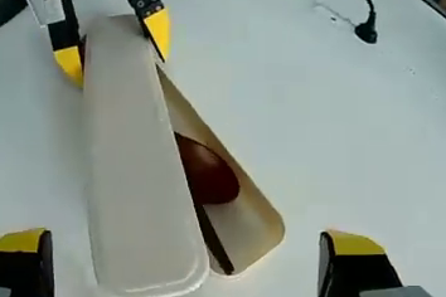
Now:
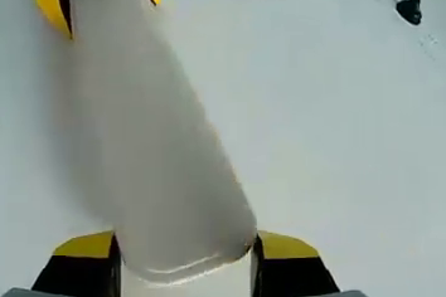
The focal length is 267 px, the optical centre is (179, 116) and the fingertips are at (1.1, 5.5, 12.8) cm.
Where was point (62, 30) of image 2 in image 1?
[78, 83]
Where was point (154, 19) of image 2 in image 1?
[163, 73]
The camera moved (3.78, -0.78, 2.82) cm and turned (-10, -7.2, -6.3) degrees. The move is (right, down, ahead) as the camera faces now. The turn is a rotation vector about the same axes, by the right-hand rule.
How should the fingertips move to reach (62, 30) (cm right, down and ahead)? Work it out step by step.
Match in image 1: (78, 83)
Lens distortion: too large to triangulate
Estimated depth: about 19.0 cm
Right of the camera: about -9.3 cm
Down from the camera: about -6.8 cm
Offset = (right, down, depth) - fingertips = (-9.3, -6.8, 19.0) - (1.1, 5.5, 12.8) = (-10.4, -12.3, 6.2) cm
Is that point where the fingertips would close? no
